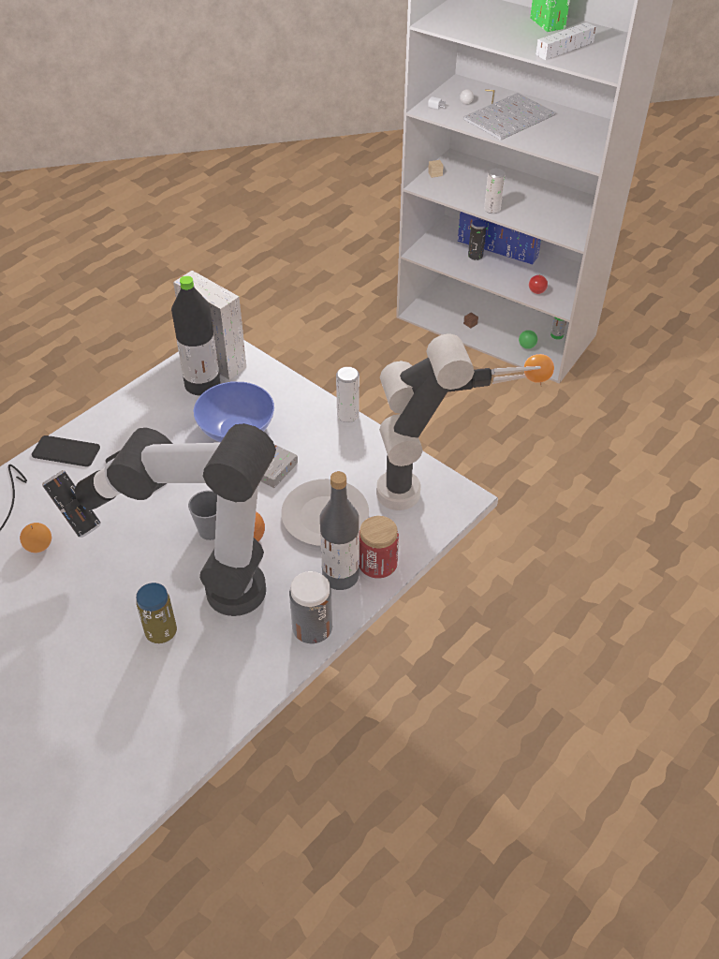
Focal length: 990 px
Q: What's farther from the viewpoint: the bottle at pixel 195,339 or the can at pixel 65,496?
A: bottle
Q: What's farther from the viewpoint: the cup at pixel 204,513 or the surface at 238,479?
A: cup at pixel 204,513
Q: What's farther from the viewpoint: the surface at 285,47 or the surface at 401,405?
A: surface at 285,47
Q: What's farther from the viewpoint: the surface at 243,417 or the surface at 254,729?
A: surface at 243,417
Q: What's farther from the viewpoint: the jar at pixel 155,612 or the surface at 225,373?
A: surface at 225,373
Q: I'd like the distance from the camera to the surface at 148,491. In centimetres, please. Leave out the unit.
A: 181
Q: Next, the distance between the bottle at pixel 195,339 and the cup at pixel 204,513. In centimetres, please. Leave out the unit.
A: 43
